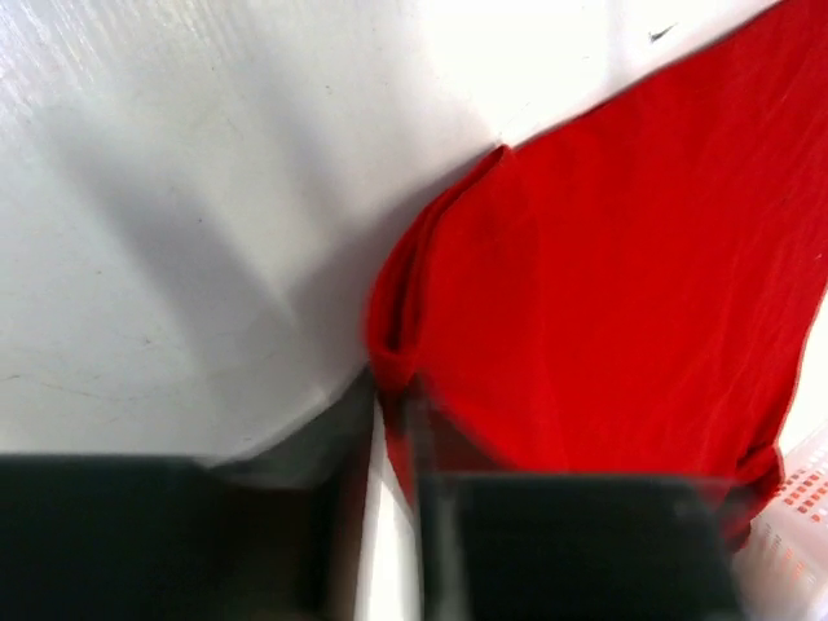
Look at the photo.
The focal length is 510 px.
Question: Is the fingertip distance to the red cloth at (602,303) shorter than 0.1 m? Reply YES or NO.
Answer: NO.

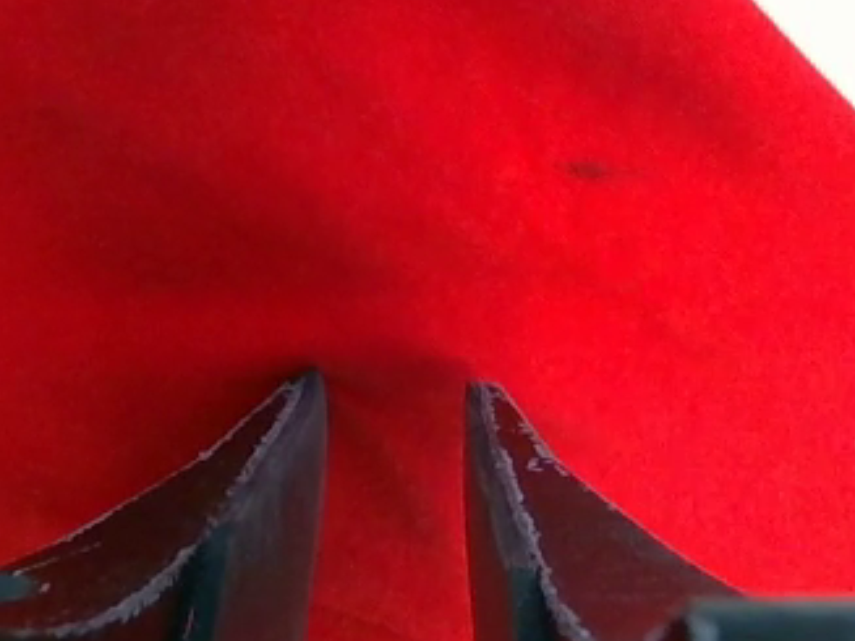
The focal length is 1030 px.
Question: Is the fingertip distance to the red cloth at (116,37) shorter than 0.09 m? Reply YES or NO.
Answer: YES.

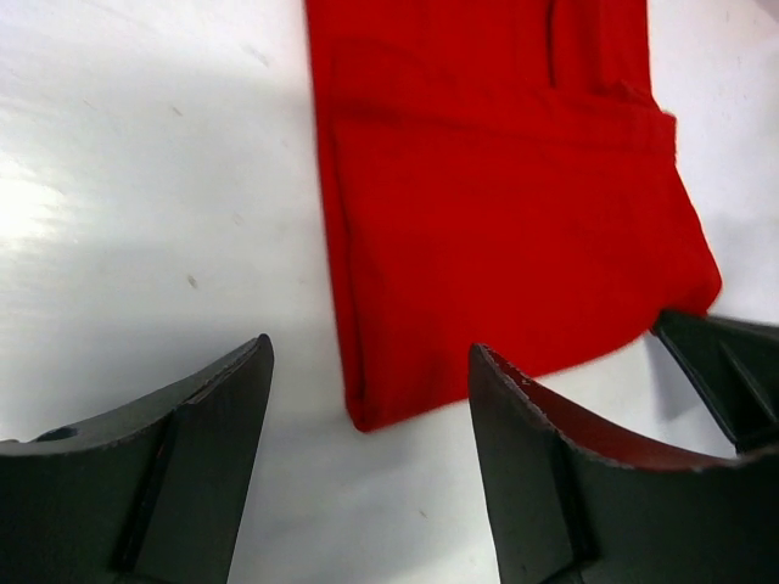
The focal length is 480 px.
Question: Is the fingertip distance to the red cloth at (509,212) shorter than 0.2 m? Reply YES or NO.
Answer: YES.

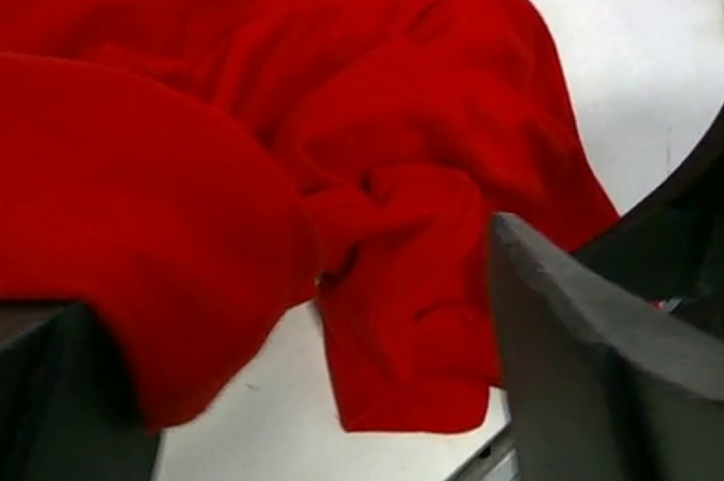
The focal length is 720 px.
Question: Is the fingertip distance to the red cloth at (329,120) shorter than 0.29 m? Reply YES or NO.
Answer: YES.

